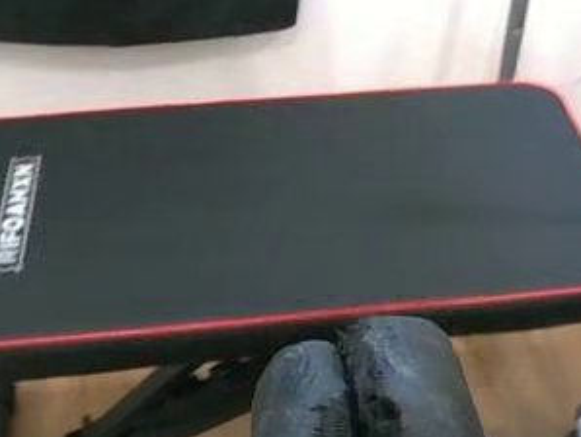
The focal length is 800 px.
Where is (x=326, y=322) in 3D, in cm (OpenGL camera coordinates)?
(2.6, -6.9, -51.4)

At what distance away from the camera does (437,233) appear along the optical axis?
571mm

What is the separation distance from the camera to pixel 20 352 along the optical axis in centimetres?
50.5

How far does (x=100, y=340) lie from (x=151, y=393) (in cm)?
24.4

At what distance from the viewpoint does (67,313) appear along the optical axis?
0.520 meters

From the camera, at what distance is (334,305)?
520mm

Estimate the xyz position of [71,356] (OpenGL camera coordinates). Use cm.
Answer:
(-14.0, -8.9, -50.7)

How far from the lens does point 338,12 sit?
1050mm

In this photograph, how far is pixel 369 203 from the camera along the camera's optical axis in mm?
594

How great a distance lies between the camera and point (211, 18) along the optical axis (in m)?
0.981

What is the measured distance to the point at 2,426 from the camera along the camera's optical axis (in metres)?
0.942

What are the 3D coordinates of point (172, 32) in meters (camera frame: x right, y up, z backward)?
(-0.144, 0.233, -0.987)

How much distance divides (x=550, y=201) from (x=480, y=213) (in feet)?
0.192

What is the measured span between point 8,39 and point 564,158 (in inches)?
26.88

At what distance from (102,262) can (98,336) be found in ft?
0.216

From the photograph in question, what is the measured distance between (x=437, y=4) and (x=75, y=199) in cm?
65.0

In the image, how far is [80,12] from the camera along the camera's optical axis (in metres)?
0.950
